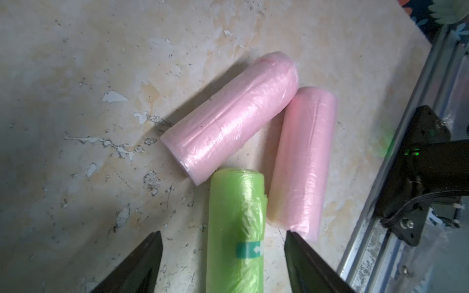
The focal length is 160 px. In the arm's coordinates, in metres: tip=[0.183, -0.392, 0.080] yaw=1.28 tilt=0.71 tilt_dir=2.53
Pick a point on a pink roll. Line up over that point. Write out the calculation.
Pink roll: pixel (214, 131)
Where the gripper would land: (215, 225)
Error right in the picture ≈ -0.004 m
Error up in the picture ≈ 0.067 m
Picture right, in the arm's axes = (cos(yaw), sin(yaw)) = (cos(1.28), sin(1.28)) = (0.287, 0.958)
Picture up, in the arm's axes = (-sin(yaw), cos(yaw)) = (-0.958, 0.287)
Move = error right × picture right + error up × picture up = -0.004 × (0.287, 0.958) + 0.067 × (-0.958, 0.287) = (-0.065, 0.015) m
New position = tip + move = (0.183, -0.392) + (-0.065, 0.015) = (0.118, -0.377) m
Length of the move = √((-0.065)² + 0.015²) = 0.067 m
Lined up to begin with (within 0.02 m)? 0.067 ≥ 0.02, so no
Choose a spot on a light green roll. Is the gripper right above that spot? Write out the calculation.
Light green roll: pixel (238, 198)
Where the gripper would land: (215, 225)
Error right in the picture ≈ 0.016 m
Error up in the picture ≈ 0.018 m
Picture right, in the arm's axes = (cos(yaw), sin(yaw)) = (cos(1.28), sin(1.28)) = (0.287, 0.958)
Picture up, in the arm's axes = (-sin(yaw), cos(yaw)) = (-0.958, 0.287)
Move = error right × picture right + error up × picture up = 0.016 × (0.287, 0.958) + 0.018 × (-0.958, 0.287) = (-0.013, 0.020) m
New position = tip + move = (0.183, -0.392) + (-0.013, 0.020) = (0.170, -0.372) m
Length of the move = √((-0.013)² + 0.020²) = 0.024 m
Lined up (within 0.02 m)? 0.024 ≥ 0.02, so no
